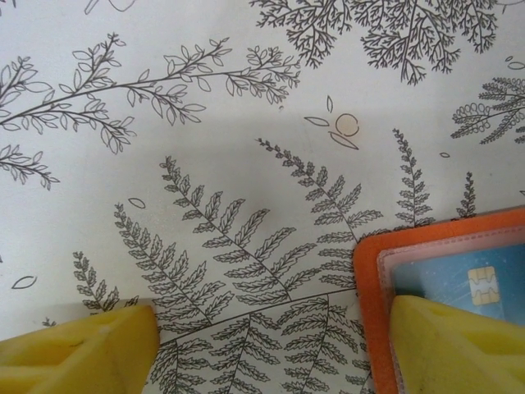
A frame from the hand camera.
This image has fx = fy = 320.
Q: hmm, the card at <481, 283>... left of my hand or right?
A: Right.
Q: What is the remaining forward travel for the fingers to reach the card at <481, 283>?
A: 7 millimetres.
Q: vertical offset, wrist-cam image, gripper line to the card at <481, 283>
A: Up 6 millimetres.
